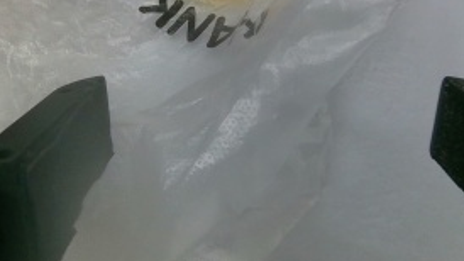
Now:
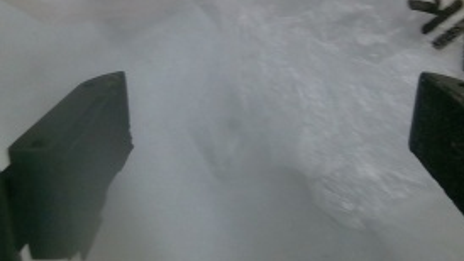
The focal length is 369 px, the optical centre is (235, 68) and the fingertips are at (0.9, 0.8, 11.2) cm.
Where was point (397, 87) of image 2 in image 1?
[142, 65]
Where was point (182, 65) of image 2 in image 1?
out of view
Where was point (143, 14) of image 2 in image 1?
out of view
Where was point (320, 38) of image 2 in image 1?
[81, 51]
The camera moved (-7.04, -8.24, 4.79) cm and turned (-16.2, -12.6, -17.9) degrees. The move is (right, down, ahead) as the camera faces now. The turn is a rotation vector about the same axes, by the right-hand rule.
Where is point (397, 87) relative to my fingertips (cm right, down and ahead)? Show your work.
Match in image 1: (142, 65)
Lens distortion: small
With the camera's turn undone = (142, 65) rotated by (16.2, 12.6, 17.9) degrees = (244, -56)
Disparity in x = 244 - 397 = -153 px
Pixels from centre = 244 - 235 = 9 px
Depth = (focal length × move right - pixels from centre × move ahead) / disparity = (369 × (-7.04) - 9 × 4.79) / (-153) = (-2597.76 - 43.11) / (-153) = -2640.87 / (-153) = 17.3 cm
Right of the camera = (x - centre x) × depth / focal length = (397 - 235) × 17.3 / 369 = 7.6 cm
Down from the camera = (y - centre y) × depth / focal length = (87 - 68) × 17.3 / 369 = 0.9 cm
From the fingertips = (right, down, depth) - fingertips = (7.6, 0.9, 17.3) - (0.9, 0.8, 11.2) = (6.7, 0.1, 6.1) cm
If I closed now, would that point be between the fingertips? no
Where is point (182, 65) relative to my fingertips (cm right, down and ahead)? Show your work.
Match in image 1: out of view, so can't triangulate
Estimated depth ≈ 18.0 cm
Right of the camera = (x - centre x) × depth / focal length = (182 - 235) × 18.0 / 369 = -2.6 cm
Down from the camera = (y - centre y) × depth / focal length = (65 - 68) × 18.0 / 369 = -0.1 cm
From the fingertips = (right, down, depth) - fingertips = (-2.6, -0.1, 18.0) - (0.9, 0.8, 11.2) = (-3.5, -0.9, 6.8) cm
If I closed now, would that point be between the fingertips? no
